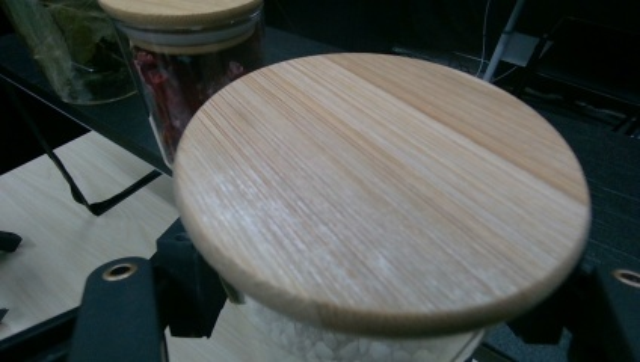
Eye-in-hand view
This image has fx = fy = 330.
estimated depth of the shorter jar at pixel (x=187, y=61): 0.134 metres
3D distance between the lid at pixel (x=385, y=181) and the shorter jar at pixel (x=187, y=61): 0.107 metres
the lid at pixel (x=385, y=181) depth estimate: 0.066 metres
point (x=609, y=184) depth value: 0.190 metres
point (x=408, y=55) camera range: 2.246 metres
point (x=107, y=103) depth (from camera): 0.226 metres
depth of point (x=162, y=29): 0.121 metres
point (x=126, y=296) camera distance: 0.067 metres
